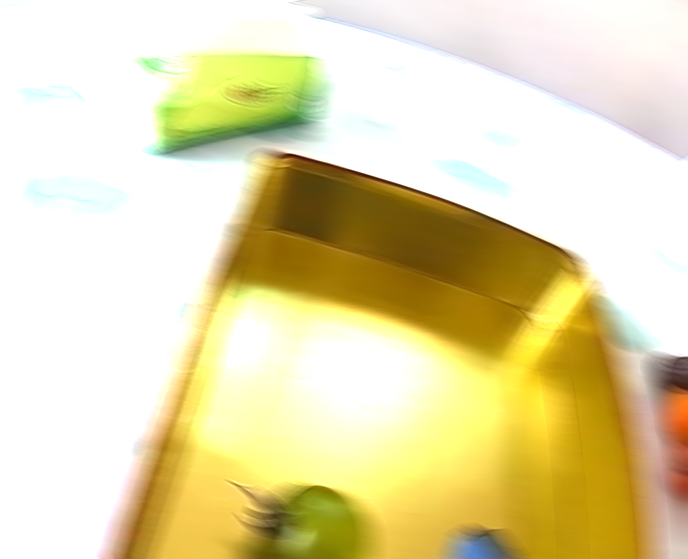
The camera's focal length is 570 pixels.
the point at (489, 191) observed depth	405 mm
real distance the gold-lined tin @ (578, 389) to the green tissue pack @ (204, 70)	266 mm
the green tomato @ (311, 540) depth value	154 mm
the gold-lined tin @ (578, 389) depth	254 mm
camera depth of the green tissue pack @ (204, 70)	314 mm
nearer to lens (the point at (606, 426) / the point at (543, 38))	The point at (606, 426)
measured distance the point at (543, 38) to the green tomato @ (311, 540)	846 mm
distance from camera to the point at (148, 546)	162 mm
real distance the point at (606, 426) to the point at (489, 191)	221 mm
